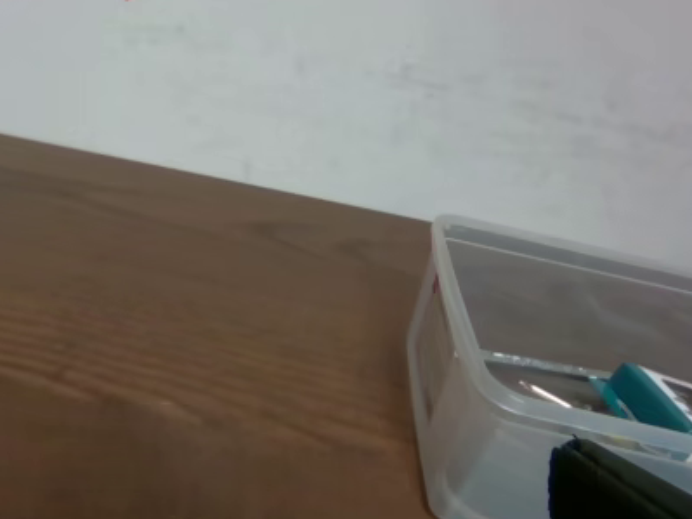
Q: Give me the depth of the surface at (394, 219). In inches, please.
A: 25 in or so.
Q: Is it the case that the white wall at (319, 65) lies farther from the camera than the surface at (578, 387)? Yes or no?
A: yes
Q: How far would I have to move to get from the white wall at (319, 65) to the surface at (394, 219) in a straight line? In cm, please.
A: Approximately 18 cm.
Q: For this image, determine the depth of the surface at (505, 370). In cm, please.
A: It's about 44 cm away.
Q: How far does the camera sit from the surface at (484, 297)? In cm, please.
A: 43 cm, roughly.
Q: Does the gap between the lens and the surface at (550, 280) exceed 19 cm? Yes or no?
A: yes
